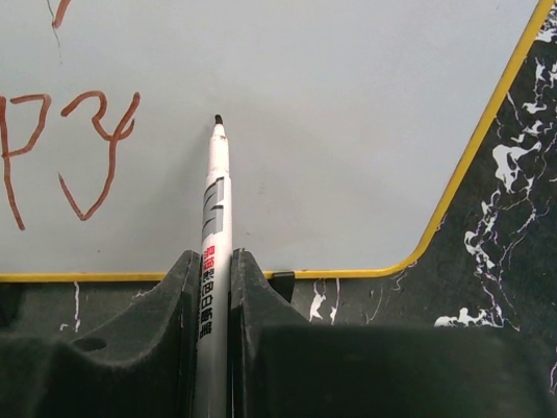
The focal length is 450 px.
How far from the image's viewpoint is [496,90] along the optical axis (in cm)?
21.4

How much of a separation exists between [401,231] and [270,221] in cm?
7.8

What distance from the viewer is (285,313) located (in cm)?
9.4

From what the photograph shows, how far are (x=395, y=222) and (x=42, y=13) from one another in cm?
19.8

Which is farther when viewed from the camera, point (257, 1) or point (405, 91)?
point (405, 91)

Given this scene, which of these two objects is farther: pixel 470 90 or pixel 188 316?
pixel 470 90

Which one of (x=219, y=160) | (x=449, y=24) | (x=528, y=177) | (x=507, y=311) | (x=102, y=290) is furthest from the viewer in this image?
(x=528, y=177)

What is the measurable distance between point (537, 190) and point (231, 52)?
29.9 centimetres

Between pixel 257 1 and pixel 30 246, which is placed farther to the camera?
pixel 30 246

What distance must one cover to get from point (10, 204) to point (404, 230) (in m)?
0.208

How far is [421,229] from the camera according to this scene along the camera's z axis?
0.266 m

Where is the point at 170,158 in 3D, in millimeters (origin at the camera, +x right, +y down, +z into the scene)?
(-50, -23, 205)

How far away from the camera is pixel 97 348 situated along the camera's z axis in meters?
0.070

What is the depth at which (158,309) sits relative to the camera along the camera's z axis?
0.307 feet

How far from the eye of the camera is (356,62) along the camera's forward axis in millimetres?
193

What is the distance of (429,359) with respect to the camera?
0.109ft

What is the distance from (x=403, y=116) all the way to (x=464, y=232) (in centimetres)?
16.4

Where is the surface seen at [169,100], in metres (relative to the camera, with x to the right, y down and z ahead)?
(-0.046, -0.046, 0.187)

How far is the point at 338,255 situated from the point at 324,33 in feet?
0.426

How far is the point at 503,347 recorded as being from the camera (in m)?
0.034

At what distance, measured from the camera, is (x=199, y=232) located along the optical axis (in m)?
0.237

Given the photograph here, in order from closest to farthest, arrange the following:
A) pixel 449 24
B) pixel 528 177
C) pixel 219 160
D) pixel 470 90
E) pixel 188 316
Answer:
pixel 188 316
pixel 219 160
pixel 449 24
pixel 470 90
pixel 528 177

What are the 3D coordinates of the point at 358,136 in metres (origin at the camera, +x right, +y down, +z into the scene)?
(0.037, -0.034, 0.217)
